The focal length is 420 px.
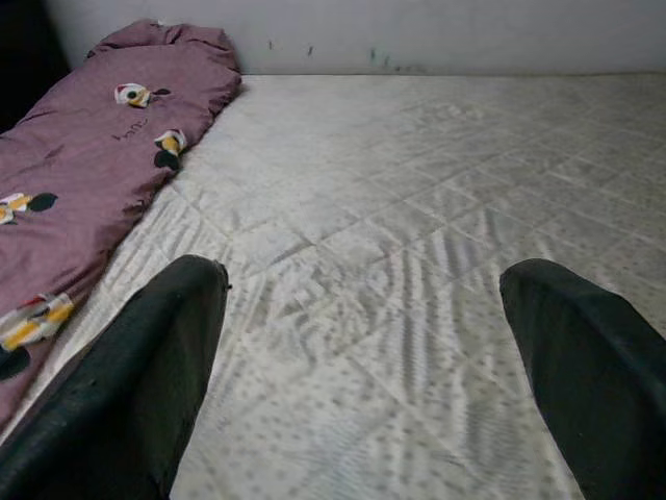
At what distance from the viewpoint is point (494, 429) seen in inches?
16.66

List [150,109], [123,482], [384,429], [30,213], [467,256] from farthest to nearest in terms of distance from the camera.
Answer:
[150,109] > [30,213] > [467,256] > [384,429] > [123,482]

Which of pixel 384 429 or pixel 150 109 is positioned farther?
pixel 150 109

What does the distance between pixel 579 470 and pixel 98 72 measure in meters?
1.350

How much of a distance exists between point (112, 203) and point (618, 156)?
0.956m

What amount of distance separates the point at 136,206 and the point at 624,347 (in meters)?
0.782

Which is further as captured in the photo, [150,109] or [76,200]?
[150,109]

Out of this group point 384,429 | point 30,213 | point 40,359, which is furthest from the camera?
point 30,213

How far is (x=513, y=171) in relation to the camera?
80.3 cm

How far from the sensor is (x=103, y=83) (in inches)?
43.21

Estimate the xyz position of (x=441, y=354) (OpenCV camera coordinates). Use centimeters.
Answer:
(12.6, 12.4, 49.3)

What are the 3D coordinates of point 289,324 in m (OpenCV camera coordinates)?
(-0.055, 0.097, 0.539)

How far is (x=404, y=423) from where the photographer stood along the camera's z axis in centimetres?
43.2

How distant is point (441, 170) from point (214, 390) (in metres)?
0.572

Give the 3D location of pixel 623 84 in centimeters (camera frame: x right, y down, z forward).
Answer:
(76.2, -42.8, 110.8)

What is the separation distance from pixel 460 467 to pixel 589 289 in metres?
0.382

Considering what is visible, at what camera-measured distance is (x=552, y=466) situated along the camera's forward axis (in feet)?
1.297

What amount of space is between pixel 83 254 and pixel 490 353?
57.7cm

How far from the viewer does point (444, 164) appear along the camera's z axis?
0.832 m

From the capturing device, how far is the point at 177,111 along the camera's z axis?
3.298ft

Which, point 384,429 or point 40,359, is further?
point 40,359

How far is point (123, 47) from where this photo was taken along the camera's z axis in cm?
122.0

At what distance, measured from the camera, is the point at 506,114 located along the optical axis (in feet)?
3.300
